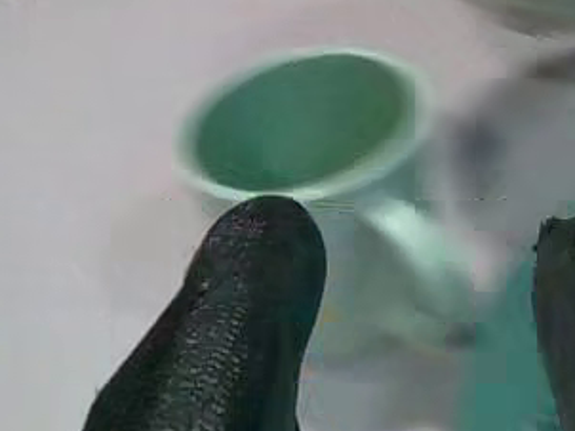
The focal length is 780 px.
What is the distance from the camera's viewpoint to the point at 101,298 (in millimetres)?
333

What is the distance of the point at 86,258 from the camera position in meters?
0.35

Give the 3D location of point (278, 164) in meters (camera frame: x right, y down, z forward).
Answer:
(-0.003, -0.019, 0.292)

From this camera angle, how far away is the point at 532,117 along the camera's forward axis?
1.155 feet

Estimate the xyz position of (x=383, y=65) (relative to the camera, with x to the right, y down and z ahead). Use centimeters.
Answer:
(3.3, -5.1, 26.1)

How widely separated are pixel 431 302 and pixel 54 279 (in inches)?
7.35

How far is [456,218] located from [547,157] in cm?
5.3

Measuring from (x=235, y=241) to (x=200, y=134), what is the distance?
19.1 centimetres

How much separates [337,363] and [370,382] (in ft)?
0.04

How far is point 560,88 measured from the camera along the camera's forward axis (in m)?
0.36

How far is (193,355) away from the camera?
6.7 centimetres

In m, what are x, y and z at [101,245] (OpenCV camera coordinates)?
(-0.082, 0.013, 0.355)

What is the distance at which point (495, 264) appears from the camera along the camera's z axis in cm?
29.9

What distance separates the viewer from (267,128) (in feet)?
0.94

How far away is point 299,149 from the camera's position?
29.1cm

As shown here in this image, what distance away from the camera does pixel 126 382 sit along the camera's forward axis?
0.220ft
